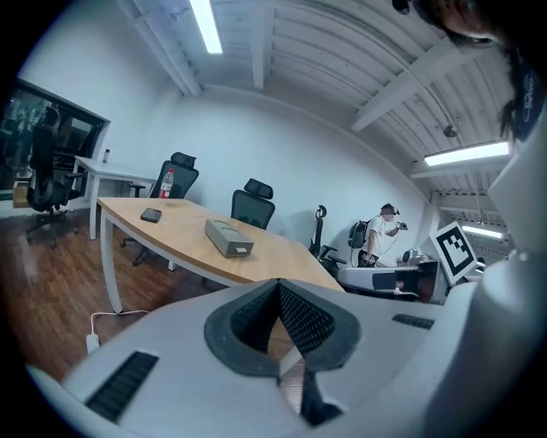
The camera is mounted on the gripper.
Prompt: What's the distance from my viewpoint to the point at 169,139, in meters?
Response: The point at 169,139 sits about 1.64 m away.

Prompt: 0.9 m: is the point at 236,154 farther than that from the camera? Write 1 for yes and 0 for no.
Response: 1

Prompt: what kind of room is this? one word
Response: Office

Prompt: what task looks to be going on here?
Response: The gripper seems to be approaching the grey box on the wooden table, perhaps to pick it up.

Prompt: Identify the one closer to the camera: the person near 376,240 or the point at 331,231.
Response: I'd say the person near 376,240.

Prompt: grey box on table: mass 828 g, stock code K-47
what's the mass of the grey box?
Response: 828 g

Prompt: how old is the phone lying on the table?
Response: Can't tell from the photo.

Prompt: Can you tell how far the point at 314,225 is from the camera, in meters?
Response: Approximately 2.07 m.

